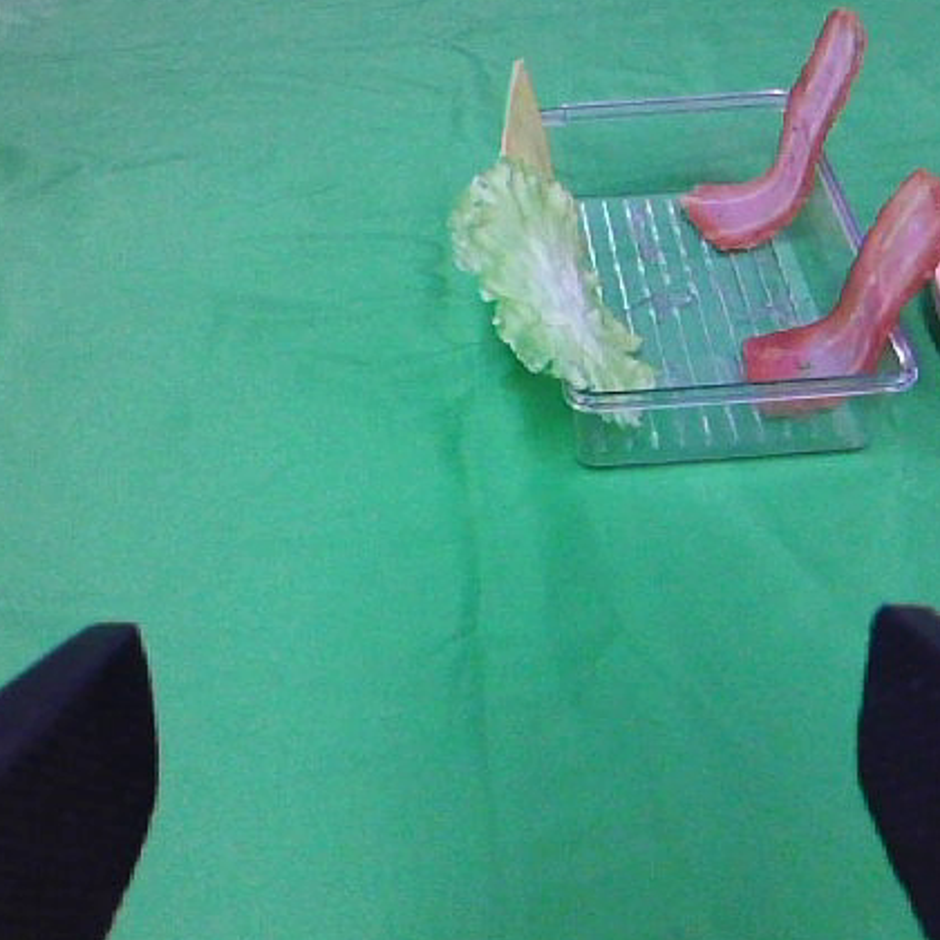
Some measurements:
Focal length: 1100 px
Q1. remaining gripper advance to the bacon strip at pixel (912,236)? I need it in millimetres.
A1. I'd say 312 millimetres.

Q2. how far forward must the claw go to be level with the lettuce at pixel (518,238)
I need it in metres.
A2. About 0.329 metres along the axis.

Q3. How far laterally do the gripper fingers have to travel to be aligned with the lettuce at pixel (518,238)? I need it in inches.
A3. It comes to 0.4 inches to the right.

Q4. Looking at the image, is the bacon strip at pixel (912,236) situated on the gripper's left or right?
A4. Right for the bacon strip at pixel (912,236).

